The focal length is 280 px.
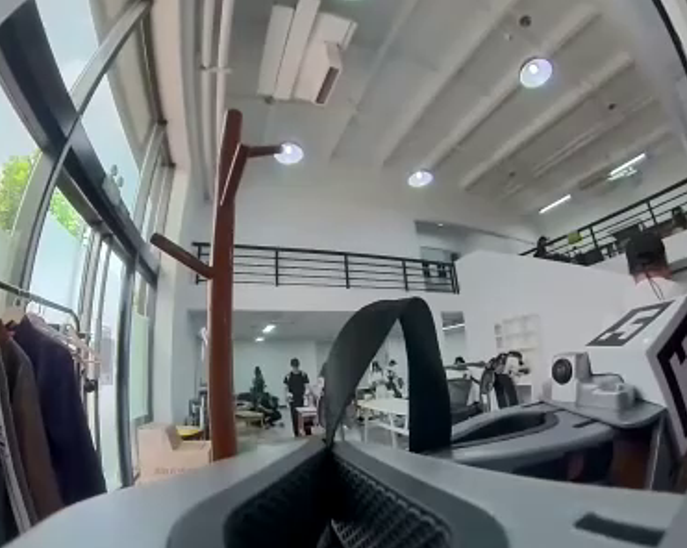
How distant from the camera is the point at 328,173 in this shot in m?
6.288

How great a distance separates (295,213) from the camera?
569.6 cm

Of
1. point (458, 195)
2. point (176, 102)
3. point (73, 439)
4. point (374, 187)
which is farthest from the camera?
point (458, 195)

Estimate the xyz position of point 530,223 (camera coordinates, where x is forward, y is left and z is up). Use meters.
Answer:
(8.339, -6.099, 1.758)

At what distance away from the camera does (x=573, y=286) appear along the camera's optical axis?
165.83 inches

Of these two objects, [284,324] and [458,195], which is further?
[458,195]

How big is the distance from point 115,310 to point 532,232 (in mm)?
10455

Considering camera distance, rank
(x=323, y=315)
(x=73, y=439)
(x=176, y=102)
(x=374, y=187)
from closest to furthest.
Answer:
(x=73, y=439), (x=176, y=102), (x=323, y=315), (x=374, y=187)

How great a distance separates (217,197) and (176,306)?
384.4 centimetres

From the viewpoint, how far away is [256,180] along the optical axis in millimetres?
5595

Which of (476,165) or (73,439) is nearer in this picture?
(73,439)

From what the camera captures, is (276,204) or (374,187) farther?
(374,187)

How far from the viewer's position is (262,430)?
4.617 meters

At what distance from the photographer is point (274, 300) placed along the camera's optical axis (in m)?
5.023

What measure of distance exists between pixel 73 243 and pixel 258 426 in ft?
15.198

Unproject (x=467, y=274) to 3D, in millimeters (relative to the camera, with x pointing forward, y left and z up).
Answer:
(6387, -2933, 14)

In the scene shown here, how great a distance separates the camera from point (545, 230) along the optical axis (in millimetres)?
7713

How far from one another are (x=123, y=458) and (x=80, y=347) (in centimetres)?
202.8

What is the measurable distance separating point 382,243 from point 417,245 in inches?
38.34

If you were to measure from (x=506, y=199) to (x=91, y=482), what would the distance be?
30.928ft

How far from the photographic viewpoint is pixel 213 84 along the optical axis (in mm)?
3052

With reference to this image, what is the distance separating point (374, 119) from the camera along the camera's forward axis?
5358 mm

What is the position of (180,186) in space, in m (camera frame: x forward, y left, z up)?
(3.929, 2.531, 1.446)
